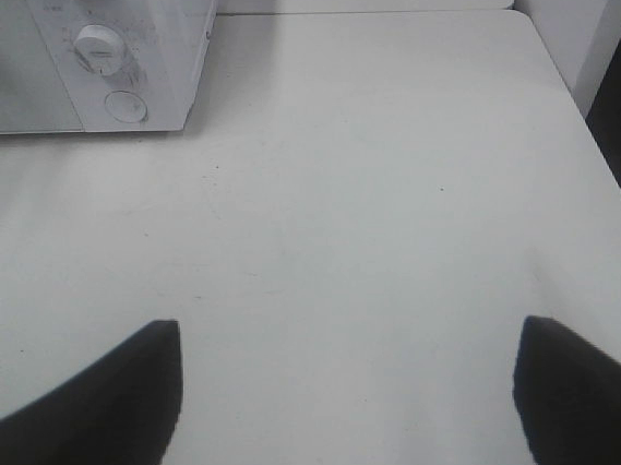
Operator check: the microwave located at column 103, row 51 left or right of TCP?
To bring the tool in line with the microwave located at column 103, row 51, nudge it left.
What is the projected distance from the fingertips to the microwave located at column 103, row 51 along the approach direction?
Along the tool axis, the microwave located at column 103, row 51 sits beyond the tool tip by 0.356 m.
